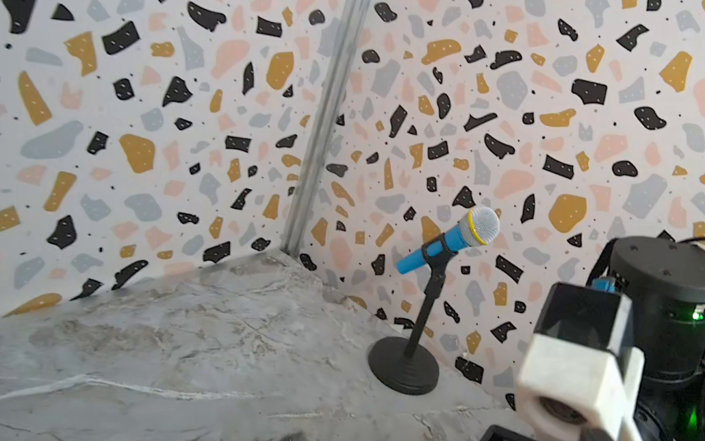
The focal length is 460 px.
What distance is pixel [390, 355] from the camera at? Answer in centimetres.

73.8 cm

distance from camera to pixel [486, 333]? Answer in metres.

0.808 m

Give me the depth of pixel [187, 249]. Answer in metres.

0.837 m

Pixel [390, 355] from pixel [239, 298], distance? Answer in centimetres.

25.4 cm

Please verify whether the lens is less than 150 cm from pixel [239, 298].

yes

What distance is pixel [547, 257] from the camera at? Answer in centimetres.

72.5 cm

